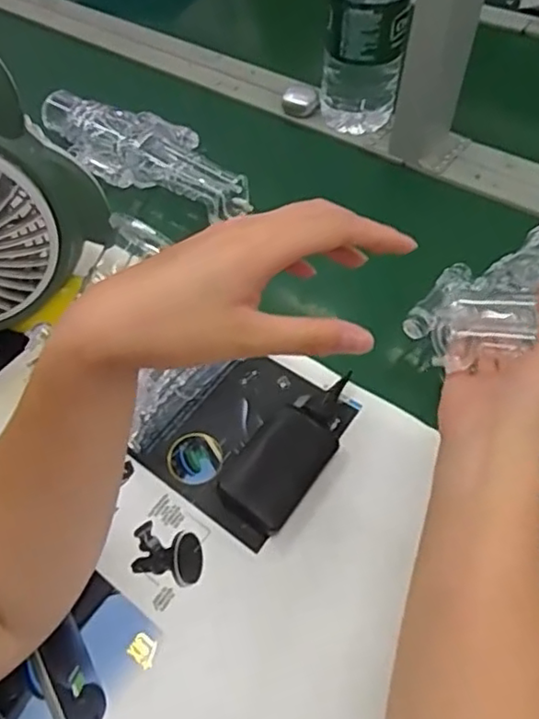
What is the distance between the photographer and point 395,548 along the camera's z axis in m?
0.42

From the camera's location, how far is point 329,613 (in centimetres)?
41.2

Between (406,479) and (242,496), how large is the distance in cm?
11.6

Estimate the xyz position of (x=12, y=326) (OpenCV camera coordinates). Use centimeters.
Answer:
(-23.1, -3.1, 53.2)

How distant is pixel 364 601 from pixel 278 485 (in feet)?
0.32

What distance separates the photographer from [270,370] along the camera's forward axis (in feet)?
1.75

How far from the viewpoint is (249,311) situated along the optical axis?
266 mm

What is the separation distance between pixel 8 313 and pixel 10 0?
80.4 cm

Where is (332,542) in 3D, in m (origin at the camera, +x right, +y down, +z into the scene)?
(0.041, 0.121, 0.440)

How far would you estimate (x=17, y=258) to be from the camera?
48.1cm

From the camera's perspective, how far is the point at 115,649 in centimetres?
41.2

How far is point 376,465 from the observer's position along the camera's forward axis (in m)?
0.47

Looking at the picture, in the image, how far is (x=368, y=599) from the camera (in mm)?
411

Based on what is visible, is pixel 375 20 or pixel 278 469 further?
pixel 375 20

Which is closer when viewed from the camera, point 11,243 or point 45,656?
point 45,656

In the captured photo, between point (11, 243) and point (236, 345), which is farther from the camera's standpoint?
point (11, 243)

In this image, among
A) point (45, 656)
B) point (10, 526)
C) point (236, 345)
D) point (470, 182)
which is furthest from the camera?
point (470, 182)

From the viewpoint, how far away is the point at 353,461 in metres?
0.48

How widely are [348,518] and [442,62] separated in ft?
1.66

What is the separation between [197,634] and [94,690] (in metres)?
0.07

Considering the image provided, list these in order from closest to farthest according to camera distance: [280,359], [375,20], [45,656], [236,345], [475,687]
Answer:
1. [236,345]
2. [475,687]
3. [45,656]
4. [280,359]
5. [375,20]

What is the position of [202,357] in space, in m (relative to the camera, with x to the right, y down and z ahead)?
(-0.030, -0.002, 0.273)

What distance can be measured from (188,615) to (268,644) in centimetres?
5.5
